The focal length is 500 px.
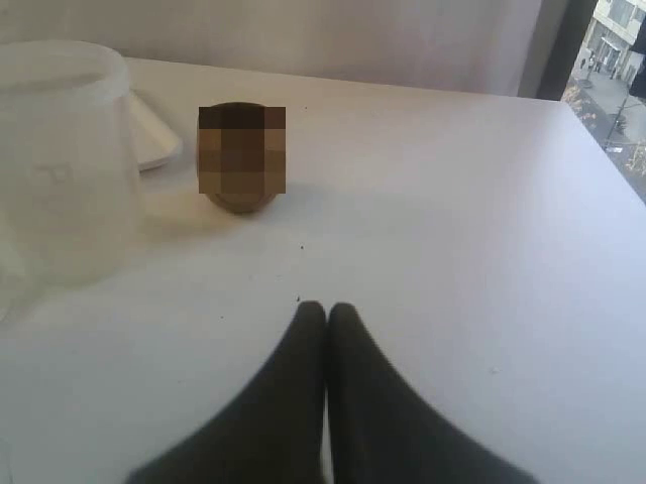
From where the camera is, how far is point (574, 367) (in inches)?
12.34

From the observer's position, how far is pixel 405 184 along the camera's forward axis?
19.26 inches

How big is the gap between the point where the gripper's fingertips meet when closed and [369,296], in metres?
0.238

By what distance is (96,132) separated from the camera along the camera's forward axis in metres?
0.308

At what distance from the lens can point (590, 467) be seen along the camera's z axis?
260mm

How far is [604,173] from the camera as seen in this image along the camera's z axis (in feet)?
1.731

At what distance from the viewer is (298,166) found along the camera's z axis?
0.505m

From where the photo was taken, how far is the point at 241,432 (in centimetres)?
6.7

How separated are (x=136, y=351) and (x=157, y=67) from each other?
52.2 centimetres

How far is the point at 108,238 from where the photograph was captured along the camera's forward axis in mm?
349

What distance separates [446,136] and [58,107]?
1.386 feet

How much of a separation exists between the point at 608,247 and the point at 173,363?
35.5 centimetres

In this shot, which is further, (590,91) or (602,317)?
(590,91)

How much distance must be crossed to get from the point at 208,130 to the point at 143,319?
14.8cm

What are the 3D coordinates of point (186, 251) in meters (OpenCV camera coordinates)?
(-0.105, 0.026, 0.386)

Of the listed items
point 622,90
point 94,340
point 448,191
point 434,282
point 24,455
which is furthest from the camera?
point 622,90

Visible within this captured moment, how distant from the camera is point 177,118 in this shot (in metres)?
0.582

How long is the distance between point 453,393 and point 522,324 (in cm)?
8.3

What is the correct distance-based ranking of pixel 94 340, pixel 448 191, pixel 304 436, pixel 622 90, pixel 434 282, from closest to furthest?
1. pixel 304 436
2. pixel 94 340
3. pixel 434 282
4. pixel 448 191
5. pixel 622 90

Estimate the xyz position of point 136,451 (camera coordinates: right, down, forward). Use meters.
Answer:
(-0.094, 0.118, 0.254)

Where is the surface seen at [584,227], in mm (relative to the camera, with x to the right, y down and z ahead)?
(232, 8, 444)

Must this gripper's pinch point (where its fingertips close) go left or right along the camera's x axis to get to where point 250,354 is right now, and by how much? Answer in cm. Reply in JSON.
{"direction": "left", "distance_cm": 4.5}

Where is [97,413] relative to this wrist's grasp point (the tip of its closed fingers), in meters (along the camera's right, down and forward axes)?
(-0.122, 0.071, 0.150)

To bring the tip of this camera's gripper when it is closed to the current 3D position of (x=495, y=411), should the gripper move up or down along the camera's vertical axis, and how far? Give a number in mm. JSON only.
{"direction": "down", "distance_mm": 76}

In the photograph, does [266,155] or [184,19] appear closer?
[266,155]

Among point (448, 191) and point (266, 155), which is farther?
point (448, 191)

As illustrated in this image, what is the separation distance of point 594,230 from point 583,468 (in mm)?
239
